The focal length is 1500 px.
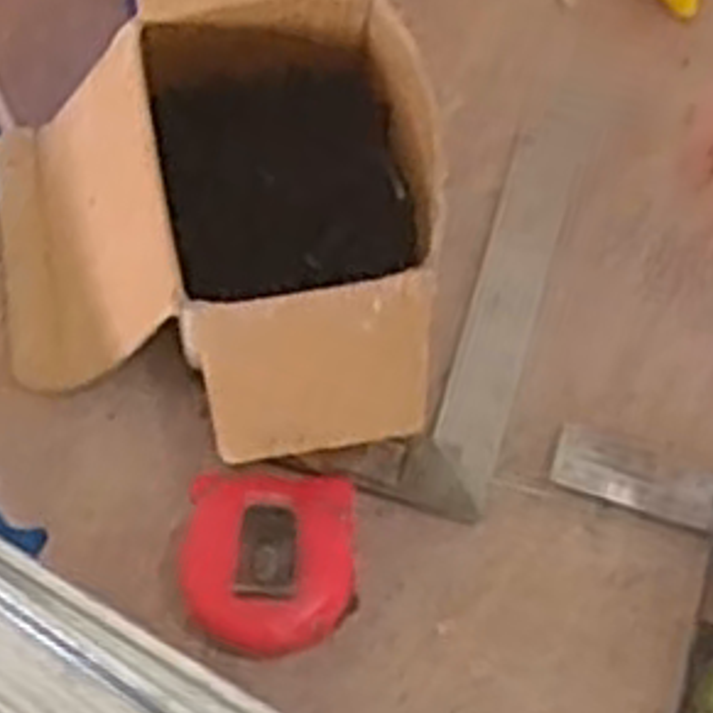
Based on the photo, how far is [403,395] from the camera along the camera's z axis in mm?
513

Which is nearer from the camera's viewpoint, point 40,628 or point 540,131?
point 40,628

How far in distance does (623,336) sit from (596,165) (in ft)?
0.243

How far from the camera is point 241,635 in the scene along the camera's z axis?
51.6 cm

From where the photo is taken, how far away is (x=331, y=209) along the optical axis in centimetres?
58.1

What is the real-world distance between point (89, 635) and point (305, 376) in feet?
0.371

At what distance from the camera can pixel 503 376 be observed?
59.3 centimetres

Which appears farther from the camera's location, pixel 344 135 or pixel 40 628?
pixel 344 135

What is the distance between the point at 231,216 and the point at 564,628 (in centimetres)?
19.6

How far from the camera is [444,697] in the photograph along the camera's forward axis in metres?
0.554

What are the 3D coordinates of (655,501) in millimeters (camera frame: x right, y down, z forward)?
(111, 54, 578)

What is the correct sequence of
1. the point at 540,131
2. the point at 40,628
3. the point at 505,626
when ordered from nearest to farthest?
the point at 40,628 < the point at 505,626 < the point at 540,131

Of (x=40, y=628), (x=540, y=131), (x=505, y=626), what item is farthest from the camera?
(x=540, y=131)

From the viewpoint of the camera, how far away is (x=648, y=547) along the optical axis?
1.883 feet

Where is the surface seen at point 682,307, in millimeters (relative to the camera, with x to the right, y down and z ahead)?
(129, -20, 610)

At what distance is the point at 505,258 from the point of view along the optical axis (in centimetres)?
61.1

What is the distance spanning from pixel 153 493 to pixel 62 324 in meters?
0.074

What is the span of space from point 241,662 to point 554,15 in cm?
30.6

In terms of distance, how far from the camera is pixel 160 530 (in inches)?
22.41

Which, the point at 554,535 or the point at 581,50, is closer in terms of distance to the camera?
the point at 554,535

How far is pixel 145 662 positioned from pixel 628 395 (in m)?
0.220

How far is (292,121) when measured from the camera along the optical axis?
591mm

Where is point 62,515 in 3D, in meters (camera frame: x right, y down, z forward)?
(-0.112, 0.061, 0.567)
